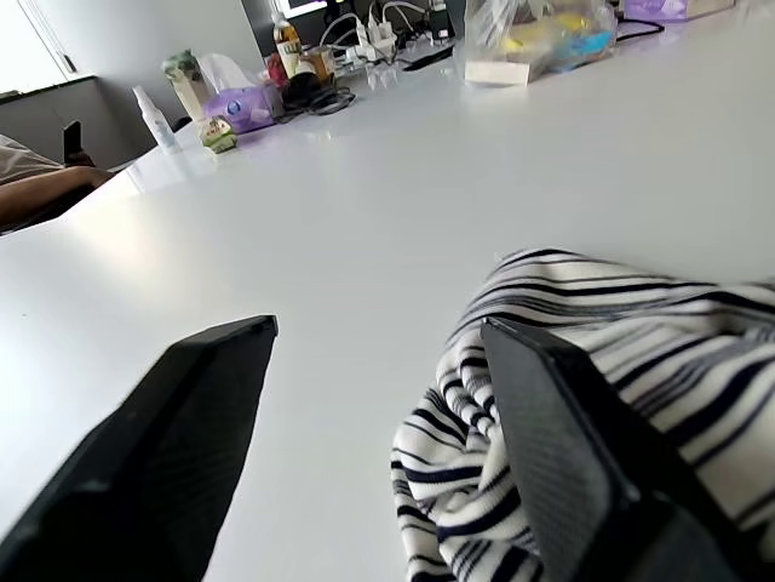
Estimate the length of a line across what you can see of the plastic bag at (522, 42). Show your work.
Real size ≈ 20.0 cm
Opposite edges: (465, 42), (614, 42)
Size in the image = 614 − 465 = 149 px
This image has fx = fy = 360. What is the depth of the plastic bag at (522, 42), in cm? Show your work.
Depth = focal length × real size / size in the image = 360 × 20.0 / 149 = 48.3 cm
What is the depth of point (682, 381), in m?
0.119
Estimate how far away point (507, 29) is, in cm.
42.9
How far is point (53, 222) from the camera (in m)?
0.528
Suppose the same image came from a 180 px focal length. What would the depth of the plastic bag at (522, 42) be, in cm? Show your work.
Depth = focal length × real size / size in the image = 180 × 20.0 / 149 = 24.2 cm
